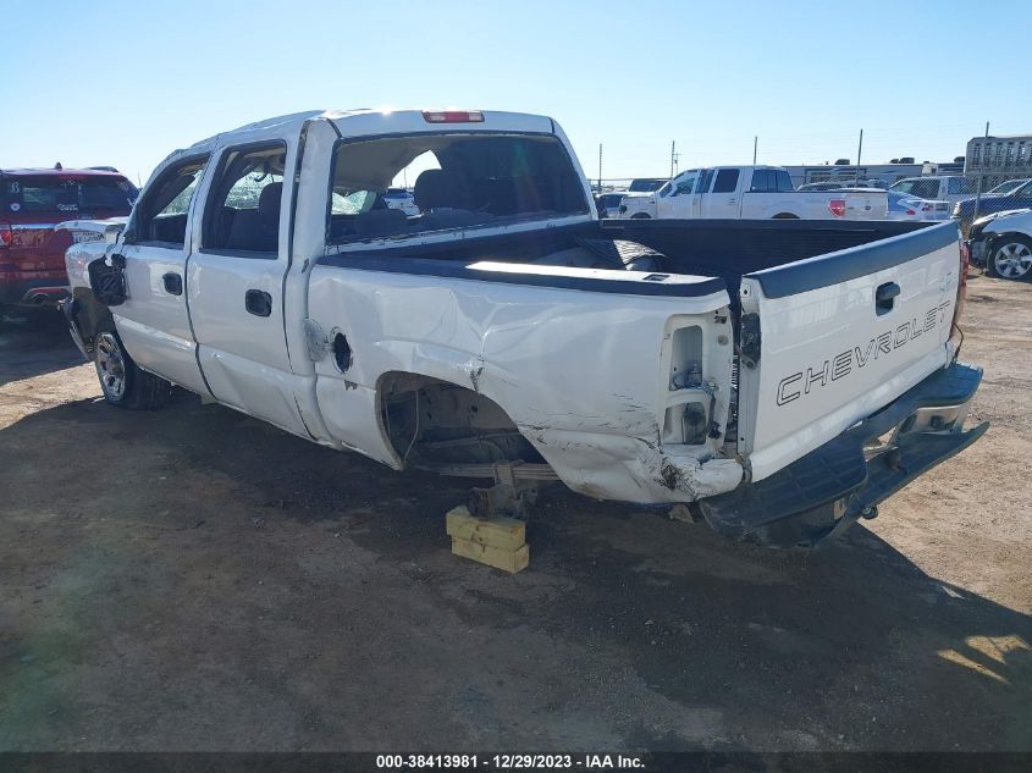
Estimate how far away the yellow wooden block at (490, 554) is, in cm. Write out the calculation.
Endpoints: (452, 553), (529, 559)
Actual span ≈ 36.7 cm
Span in pixels = sqrt((529 - 452)^2 + (559 - 553)^2) = 77 px
Focal length ≈ 820 px
Depth = focal length * actual span / span in pixels = 820 * 36.7 / 77 = 390.8 cm
